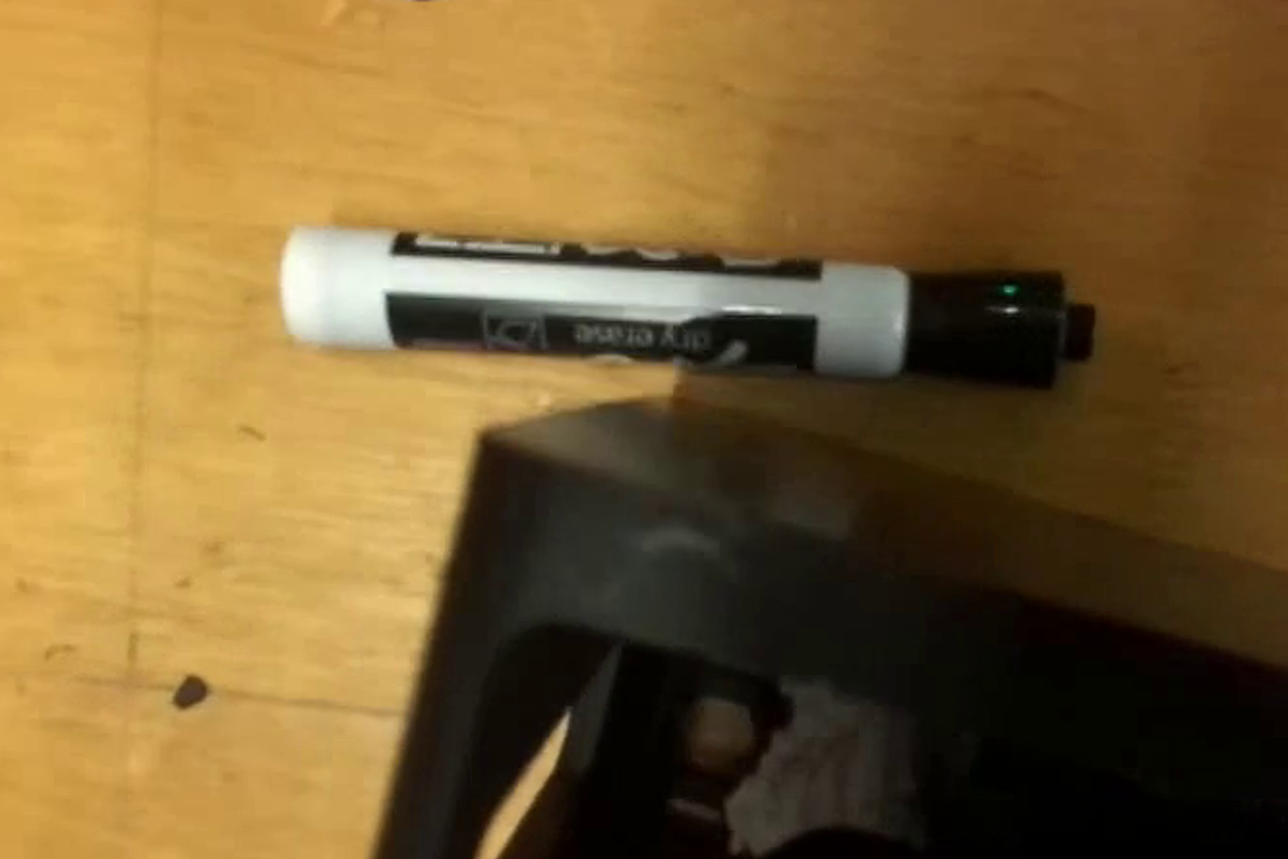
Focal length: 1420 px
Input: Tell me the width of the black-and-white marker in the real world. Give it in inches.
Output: 0.6 in
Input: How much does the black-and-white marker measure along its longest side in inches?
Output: 4.9 in
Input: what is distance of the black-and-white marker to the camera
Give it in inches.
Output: 8.3 in
